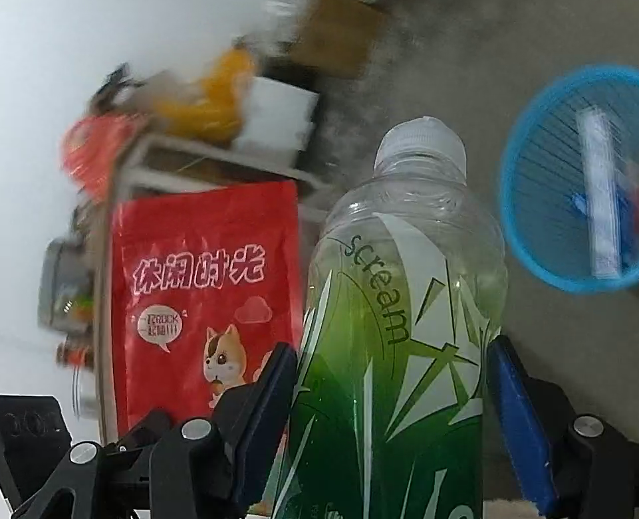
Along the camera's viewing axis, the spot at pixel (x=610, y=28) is 49.5 cm out.
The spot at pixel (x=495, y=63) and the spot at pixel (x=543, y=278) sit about 62.0 cm from each other.
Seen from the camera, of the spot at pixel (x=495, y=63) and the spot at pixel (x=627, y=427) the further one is the spot at pixel (x=495, y=63).
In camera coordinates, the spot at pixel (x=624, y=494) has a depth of 4.7 cm.
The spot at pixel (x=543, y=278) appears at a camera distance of 39.2 cm.
